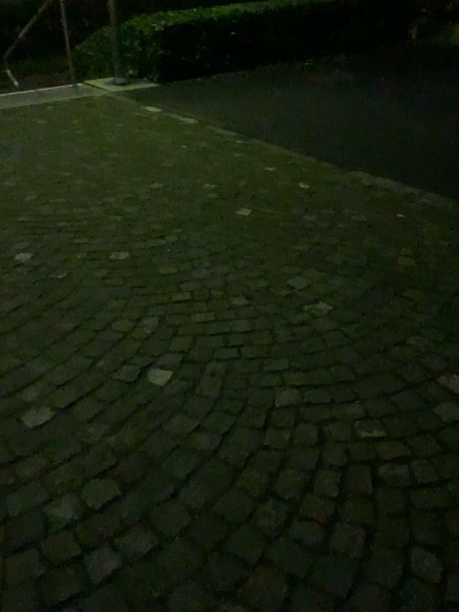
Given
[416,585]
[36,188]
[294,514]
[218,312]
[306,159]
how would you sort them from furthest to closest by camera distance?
[306,159], [36,188], [218,312], [294,514], [416,585]

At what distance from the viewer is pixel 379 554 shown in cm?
150

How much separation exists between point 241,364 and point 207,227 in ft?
4.07

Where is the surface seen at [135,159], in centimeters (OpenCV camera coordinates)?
(-67, -105, 431)

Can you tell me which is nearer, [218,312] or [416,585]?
[416,585]

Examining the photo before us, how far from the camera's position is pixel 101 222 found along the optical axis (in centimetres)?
334

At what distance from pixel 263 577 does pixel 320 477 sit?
35 centimetres

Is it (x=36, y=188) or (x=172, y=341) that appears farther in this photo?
(x=36, y=188)

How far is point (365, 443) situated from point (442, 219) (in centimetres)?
186

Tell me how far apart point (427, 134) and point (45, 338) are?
11.6 feet

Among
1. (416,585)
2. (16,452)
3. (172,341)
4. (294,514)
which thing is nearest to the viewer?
(416,585)

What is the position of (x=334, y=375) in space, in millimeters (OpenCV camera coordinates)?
(364, 240, 2101)

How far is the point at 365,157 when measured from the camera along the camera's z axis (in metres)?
4.22

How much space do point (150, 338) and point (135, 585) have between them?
1.04 m

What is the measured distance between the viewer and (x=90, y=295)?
8.62ft

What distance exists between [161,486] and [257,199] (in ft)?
7.23

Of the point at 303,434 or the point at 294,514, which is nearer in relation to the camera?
the point at 294,514

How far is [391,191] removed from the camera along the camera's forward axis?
144 inches

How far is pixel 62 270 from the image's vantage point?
2841 mm

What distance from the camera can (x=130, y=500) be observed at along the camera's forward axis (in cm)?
166

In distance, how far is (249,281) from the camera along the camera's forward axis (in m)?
2.69

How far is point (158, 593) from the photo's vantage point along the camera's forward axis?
143 cm

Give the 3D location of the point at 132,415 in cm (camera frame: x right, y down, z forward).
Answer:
(-31, 35, 196)
